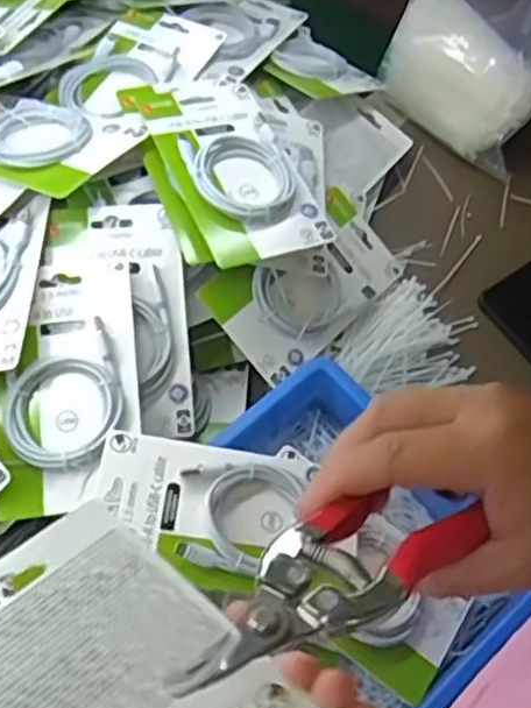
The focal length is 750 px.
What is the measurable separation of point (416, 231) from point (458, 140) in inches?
4.52

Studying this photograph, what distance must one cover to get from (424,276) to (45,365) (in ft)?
1.126

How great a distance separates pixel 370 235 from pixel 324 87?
0.510 feet

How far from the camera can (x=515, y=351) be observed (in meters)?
0.661

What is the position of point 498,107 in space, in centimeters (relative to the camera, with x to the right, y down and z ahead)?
(22.8, -24.0, 70.6)

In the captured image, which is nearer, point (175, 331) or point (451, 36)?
point (175, 331)

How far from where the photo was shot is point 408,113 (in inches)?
30.64

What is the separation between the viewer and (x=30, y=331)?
564mm

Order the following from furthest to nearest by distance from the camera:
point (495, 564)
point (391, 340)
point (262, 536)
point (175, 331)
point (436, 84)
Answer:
point (436, 84)
point (391, 340)
point (175, 331)
point (262, 536)
point (495, 564)

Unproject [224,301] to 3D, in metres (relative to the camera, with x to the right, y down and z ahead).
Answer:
(-0.030, -0.042, 0.597)

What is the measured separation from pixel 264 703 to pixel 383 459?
10.1 cm

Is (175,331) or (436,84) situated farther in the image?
(436,84)

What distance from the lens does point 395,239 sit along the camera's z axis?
717 millimetres

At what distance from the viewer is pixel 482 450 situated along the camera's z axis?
25.1 centimetres

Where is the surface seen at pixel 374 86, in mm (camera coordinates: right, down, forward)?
(110, -267, 738)

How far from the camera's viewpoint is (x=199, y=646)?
11.45 inches

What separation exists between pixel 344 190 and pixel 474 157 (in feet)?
0.532

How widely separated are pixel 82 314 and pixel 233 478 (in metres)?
0.164

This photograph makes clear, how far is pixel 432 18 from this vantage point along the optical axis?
711 mm

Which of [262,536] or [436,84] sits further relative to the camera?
[436,84]

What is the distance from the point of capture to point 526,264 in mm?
686

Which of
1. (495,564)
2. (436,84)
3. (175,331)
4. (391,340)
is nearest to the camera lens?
(495,564)

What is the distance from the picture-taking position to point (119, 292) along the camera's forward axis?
0.571 meters
